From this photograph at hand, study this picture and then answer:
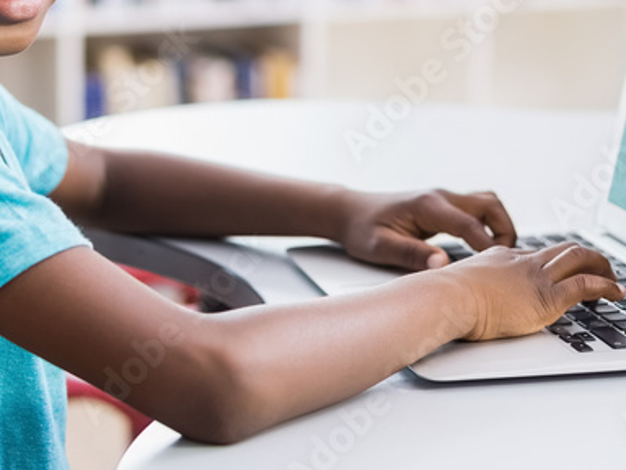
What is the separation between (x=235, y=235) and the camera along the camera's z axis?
1.32 m

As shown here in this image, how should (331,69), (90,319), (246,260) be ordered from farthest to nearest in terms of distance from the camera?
(331,69) > (246,260) > (90,319)

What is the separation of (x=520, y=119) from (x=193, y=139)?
0.36 meters

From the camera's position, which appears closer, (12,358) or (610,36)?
(12,358)

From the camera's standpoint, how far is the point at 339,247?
1.27 m

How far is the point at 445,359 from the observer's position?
986 millimetres

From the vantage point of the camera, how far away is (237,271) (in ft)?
4.04

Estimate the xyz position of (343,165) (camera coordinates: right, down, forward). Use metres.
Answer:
(0.03, -0.07, 1.52)

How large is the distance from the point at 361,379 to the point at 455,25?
2.85m

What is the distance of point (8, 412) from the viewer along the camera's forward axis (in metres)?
0.98

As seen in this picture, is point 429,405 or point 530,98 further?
point 530,98

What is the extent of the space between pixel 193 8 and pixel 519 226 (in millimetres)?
2083

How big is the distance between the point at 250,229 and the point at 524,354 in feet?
1.22

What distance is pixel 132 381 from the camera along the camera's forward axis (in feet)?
2.80

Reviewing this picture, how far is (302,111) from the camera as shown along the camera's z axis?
5.66ft

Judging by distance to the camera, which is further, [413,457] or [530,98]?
[530,98]

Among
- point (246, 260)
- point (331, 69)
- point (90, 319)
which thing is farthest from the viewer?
point (331, 69)

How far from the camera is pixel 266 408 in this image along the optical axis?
2.89 ft

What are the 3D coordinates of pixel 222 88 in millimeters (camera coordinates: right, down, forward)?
(-200, -322, 3377)

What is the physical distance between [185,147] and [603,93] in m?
2.55

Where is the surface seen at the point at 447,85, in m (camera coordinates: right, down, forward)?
(0.33, -0.36, 3.74)

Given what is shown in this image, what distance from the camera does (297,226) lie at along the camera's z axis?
128 centimetres

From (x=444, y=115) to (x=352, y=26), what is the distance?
210 centimetres
